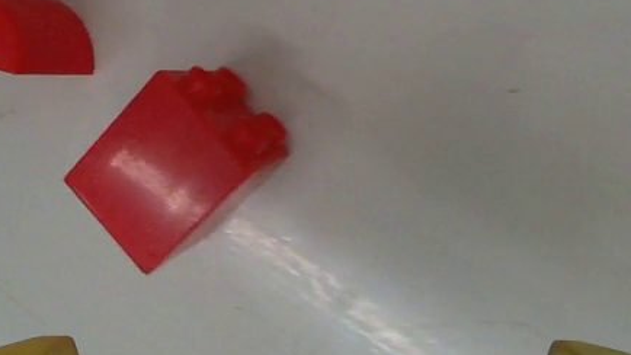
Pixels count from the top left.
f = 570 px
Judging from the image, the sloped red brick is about 5.0 cm long.
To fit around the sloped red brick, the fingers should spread 3.1 cm.
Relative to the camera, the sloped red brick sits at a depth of 13.0 cm.
